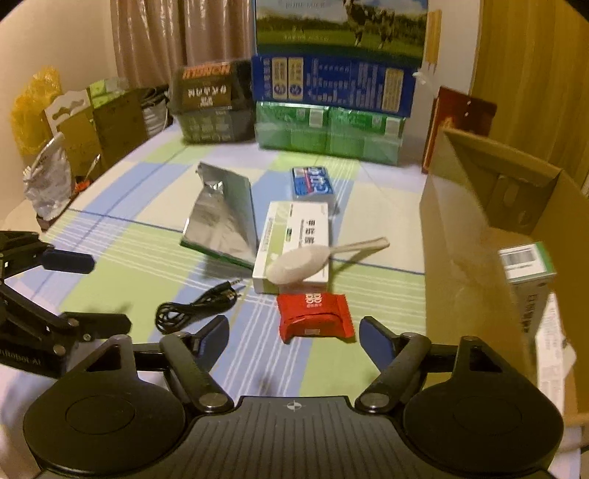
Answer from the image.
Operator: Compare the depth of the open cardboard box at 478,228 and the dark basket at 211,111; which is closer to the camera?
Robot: the open cardboard box
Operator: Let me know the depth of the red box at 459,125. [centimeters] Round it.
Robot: 35 cm
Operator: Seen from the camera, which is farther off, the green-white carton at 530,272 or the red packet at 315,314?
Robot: the red packet
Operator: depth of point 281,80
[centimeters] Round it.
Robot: 40 cm
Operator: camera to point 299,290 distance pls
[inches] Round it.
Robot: 10 in
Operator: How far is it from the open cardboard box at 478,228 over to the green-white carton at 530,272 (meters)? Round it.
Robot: 0.05 m
